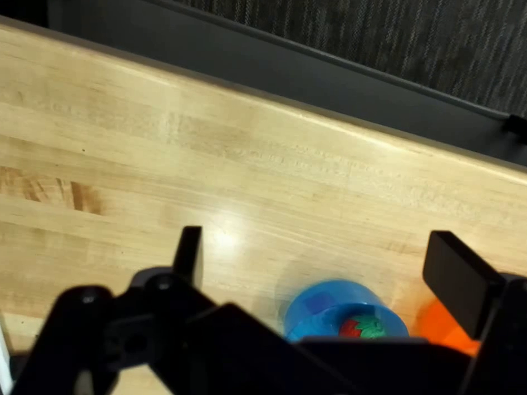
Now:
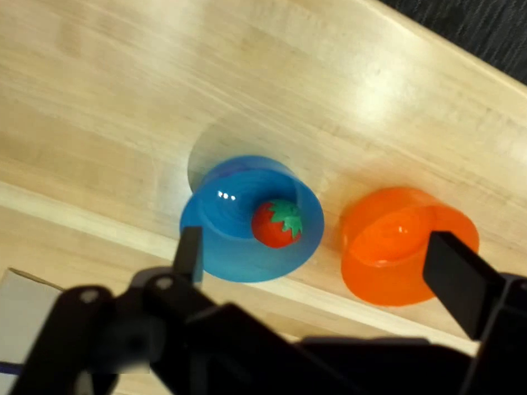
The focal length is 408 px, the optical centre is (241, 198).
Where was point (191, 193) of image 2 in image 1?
[280, 319]
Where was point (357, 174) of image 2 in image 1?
hidden
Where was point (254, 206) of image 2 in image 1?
[338, 323]
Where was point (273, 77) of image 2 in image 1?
[342, 216]
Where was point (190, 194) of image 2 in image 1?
[280, 320]
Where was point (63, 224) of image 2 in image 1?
hidden
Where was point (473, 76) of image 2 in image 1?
[520, 188]
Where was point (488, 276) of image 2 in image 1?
on the gripper
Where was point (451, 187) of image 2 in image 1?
hidden
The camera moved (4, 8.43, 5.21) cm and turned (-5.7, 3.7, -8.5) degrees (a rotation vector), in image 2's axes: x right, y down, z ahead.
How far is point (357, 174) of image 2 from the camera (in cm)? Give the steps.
Match in image 1: hidden, so can't triangulate
Depth by eye ≈ 36.2 cm
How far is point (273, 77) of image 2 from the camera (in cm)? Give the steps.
Match in image 1: (342, 216)
Lens distortion: small
With the camera's turn undone = (342, 216) rotated by (5.7, -3.7, 8.5) degrees = (314, 188)
Parallax in y = 188 − 77 = 111 px
Pixels from centre = 188 − 198 = -10 px
Depth = (focal length × move down − pixels from centre × move ahead) ÷ parallax = (408 × 8.43 − (-10) × 5.21) ÷ 111 = (3439.44 − (-52.1)) ÷ 111 = 3491.54 ÷ 111 = 31.5 cm
